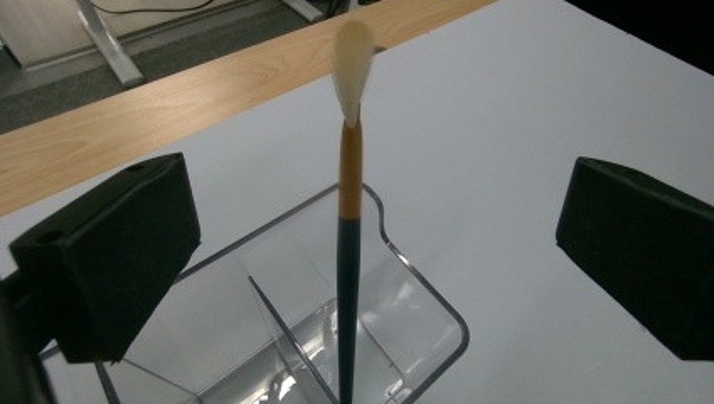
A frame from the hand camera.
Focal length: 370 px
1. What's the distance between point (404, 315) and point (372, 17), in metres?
0.345 m.
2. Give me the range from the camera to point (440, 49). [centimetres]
35.2 cm.
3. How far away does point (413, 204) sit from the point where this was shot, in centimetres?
24.3 cm.
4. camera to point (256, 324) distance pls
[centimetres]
17.8 cm.
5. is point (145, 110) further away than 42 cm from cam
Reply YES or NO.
NO.
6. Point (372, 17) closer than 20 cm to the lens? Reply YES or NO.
NO.
